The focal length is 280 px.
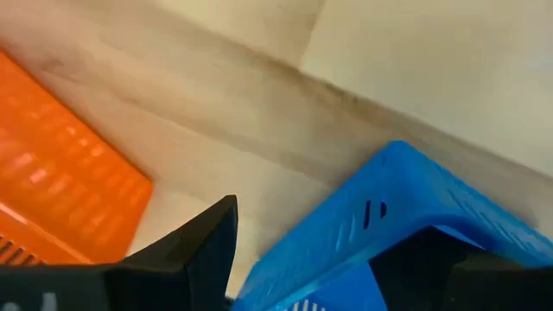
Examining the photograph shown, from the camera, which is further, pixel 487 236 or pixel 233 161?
pixel 233 161

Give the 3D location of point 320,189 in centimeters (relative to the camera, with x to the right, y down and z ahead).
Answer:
(2.3, 1.6, 13.9)

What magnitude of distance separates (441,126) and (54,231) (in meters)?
0.153

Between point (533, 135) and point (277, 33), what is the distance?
3.99 inches

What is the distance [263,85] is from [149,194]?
89mm

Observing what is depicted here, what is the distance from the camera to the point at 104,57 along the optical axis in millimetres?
119

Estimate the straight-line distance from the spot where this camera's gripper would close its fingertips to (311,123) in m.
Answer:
0.034

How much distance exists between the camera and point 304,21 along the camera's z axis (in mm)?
96

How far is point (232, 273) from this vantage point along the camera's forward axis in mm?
203

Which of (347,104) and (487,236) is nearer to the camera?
(487,236)

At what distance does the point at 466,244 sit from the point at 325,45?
7.4cm

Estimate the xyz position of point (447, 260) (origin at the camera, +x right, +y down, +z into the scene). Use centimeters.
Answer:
(3.8, 2.2, 6.0)

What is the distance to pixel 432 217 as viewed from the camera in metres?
0.069

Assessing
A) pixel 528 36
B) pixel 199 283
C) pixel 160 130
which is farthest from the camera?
pixel 160 130

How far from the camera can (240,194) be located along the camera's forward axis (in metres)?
0.153

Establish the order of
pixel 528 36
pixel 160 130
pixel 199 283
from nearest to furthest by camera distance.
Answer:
1. pixel 199 283
2. pixel 528 36
3. pixel 160 130

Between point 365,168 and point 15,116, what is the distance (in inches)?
5.78

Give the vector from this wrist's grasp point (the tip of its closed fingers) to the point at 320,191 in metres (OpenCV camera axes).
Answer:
(0.013, -0.002, 0.031)

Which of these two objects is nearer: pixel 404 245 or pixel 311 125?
pixel 404 245

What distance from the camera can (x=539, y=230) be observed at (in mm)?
127

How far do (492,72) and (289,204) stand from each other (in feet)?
0.331

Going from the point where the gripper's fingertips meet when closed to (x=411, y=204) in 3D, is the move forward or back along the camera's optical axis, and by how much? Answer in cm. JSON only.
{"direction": "back", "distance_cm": 3.4}

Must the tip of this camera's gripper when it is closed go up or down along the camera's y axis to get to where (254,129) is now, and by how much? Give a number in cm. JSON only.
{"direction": "up", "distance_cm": 3.1}

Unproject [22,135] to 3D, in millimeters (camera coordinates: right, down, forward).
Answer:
(-102, -9, 113)

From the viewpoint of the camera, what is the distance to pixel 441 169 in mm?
113

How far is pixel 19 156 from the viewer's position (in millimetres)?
108

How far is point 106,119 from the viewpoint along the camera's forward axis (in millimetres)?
140
